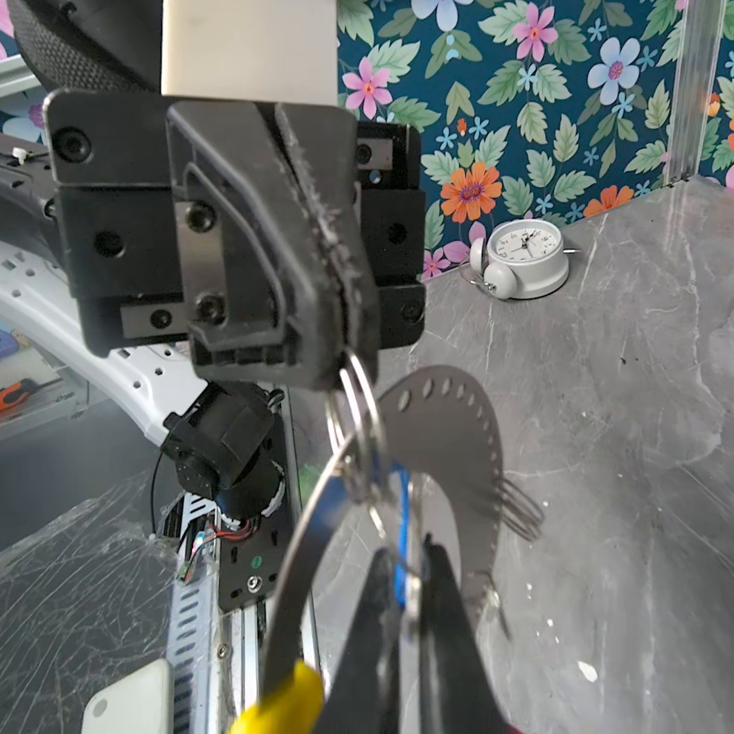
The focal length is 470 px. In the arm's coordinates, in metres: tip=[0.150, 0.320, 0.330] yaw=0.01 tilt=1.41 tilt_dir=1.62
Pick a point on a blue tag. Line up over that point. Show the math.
Blue tag: pixel (403, 549)
Spot straight below the gripper: (401, 570)
Offset right in the picture: about 0.004 m
Offset up in the picture: about -0.004 m
Picture right, in the arm's axes = (cos(yaw), sin(yaw)) = (cos(0.01), sin(0.01)) = (1.000, 0.010)
Picture up, in the arm's axes = (-sin(yaw), cos(yaw)) = (-0.010, 1.000)
Move = offset right * picture right + offset up * picture up = 0.004 * (1.000, 0.010) + (-0.004) * (-0.010, 1.000) = (0.004, -0.004) m
New position = tip + move = (0.150, 0.320) + (0.004, -0.004) = (0.154, 0.316) m
Length of the move = sqrt(0.004^2 + (-0.004)^2) = 0.006 m
Lined up before the move (within 0.02 m)? 0.006 < 0.02, so yes
